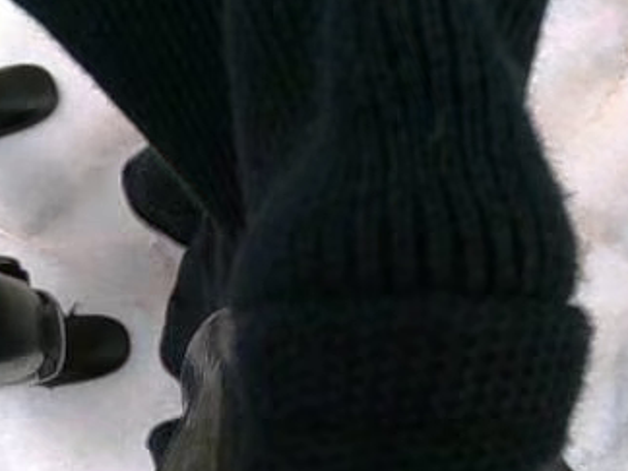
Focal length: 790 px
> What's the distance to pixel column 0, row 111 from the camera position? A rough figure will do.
77 cm
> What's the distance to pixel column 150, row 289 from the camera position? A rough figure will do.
79 cm
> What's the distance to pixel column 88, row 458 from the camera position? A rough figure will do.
75 cm
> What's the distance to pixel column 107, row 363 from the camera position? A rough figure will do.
75 cm
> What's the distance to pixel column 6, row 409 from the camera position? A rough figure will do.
75 cm
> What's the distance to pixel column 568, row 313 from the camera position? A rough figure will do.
6 cm
